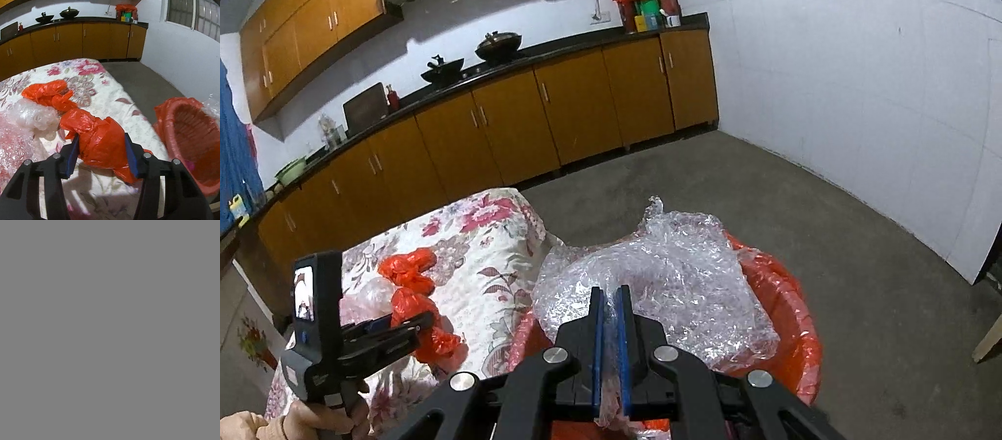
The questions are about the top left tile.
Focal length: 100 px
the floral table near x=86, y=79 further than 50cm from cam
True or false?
False.
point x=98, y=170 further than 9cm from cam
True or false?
True.
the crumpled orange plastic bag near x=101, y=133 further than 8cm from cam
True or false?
True.
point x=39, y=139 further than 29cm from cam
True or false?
False.
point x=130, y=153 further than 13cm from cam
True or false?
False.
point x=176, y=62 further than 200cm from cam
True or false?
False.
